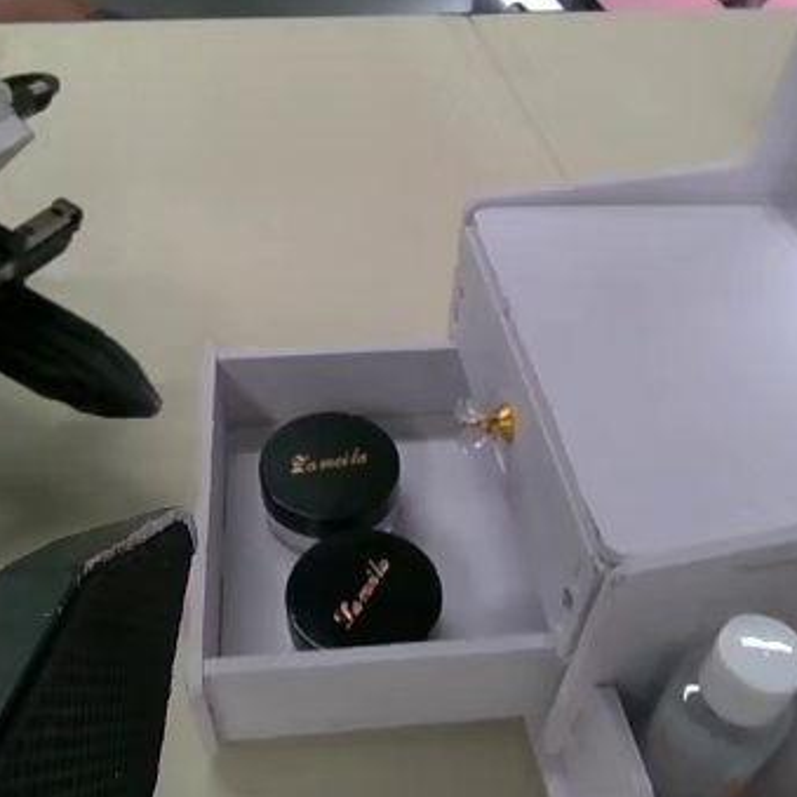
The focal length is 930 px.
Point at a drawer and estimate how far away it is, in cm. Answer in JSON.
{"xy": [487, 668], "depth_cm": 30.2}
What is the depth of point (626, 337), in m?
0.31
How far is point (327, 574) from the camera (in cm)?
33.0
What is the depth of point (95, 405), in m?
0.35
